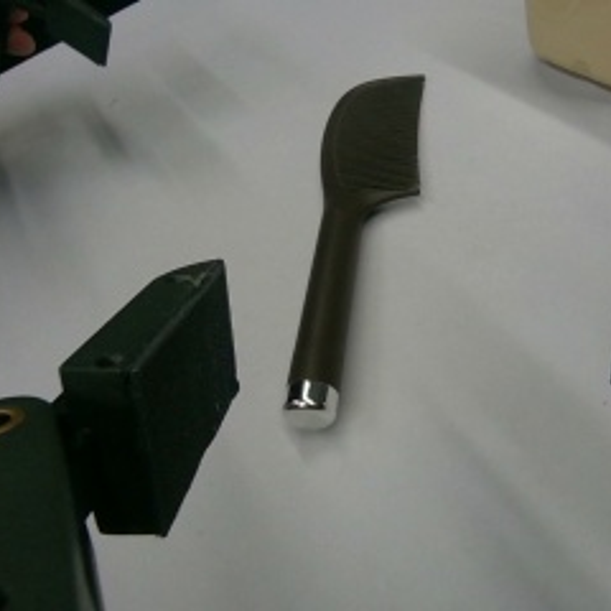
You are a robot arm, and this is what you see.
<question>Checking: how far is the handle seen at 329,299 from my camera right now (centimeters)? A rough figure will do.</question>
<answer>21 centimeters</answer>
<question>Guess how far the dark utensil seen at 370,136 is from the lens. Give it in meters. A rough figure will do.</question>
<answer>0.29 meters</answer>
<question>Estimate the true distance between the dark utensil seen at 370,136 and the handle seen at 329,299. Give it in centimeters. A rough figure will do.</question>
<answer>12 centimeters</answer>
